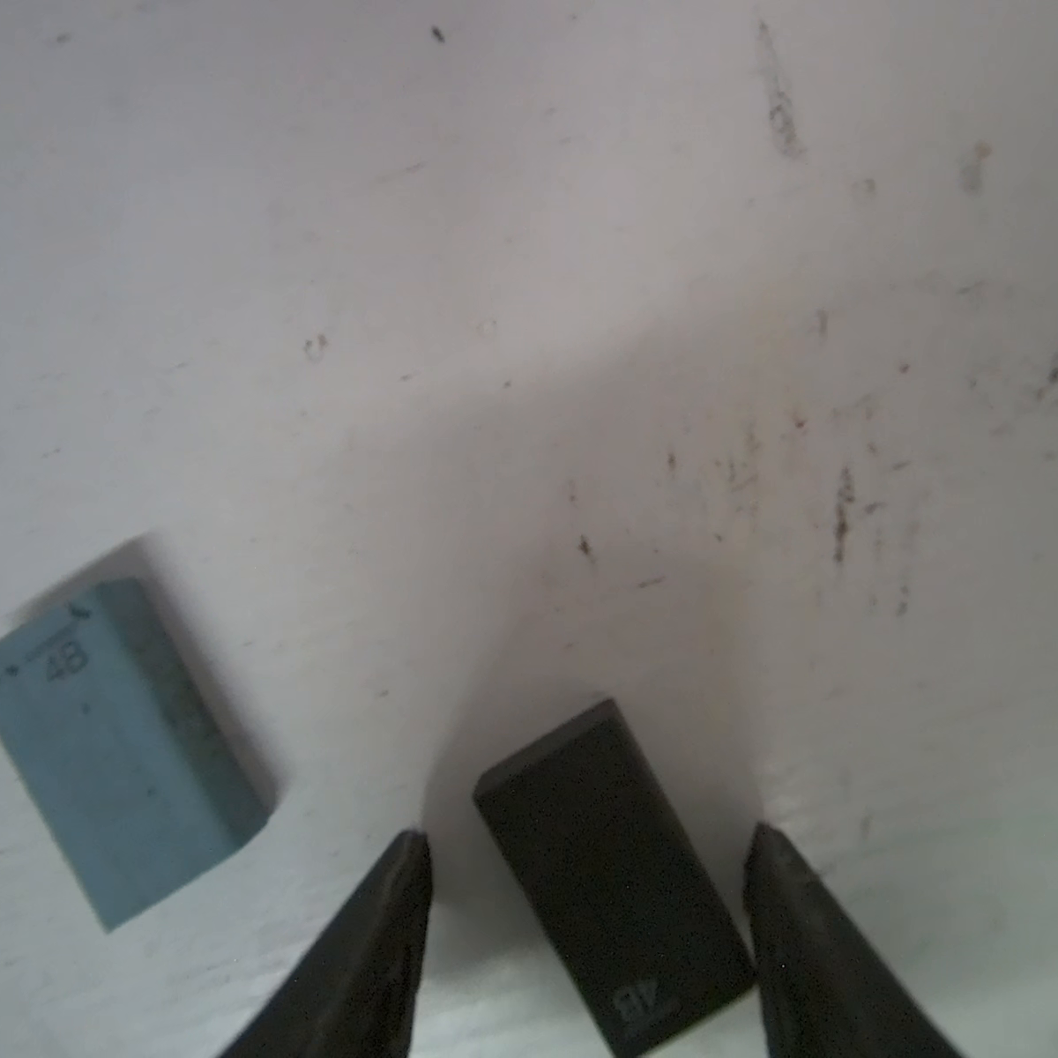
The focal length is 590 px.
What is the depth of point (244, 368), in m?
0.096
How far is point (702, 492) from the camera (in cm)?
9.7
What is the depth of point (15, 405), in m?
0.096
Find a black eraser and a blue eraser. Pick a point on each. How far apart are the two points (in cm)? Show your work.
Black eraser: pixel (576, 809), depth ~ 9.1 cm
Blue eraser: pixel (147, 802), depth ~ 9.0 cm
Difference in the image plane ~ 6.5 cm
Depth difference = 9.1 - 9.0 = 0.1 cm
Straight-line distance = sqrt(difference in the image plane**2 + depth difference**2) = sqrt(6.5**2 + 0.1**2) = 6.5 cm
